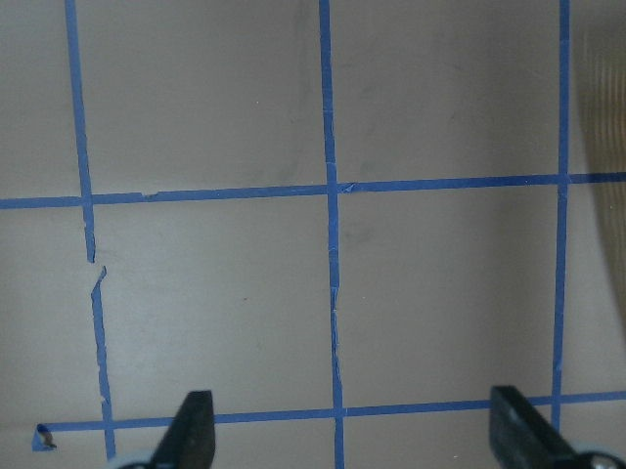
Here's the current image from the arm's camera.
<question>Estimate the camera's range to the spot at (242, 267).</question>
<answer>46 cm.</answer>
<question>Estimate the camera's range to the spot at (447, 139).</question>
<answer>46 cm.</answer>
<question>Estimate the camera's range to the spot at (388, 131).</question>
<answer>45 cm.</answer>
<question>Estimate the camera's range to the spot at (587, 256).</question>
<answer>48 cm.</answer>
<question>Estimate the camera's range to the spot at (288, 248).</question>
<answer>46 cm.</answer>
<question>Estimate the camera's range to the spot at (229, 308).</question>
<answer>47 cm.</answer>
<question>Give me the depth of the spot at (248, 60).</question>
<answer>44 cm.</answer>
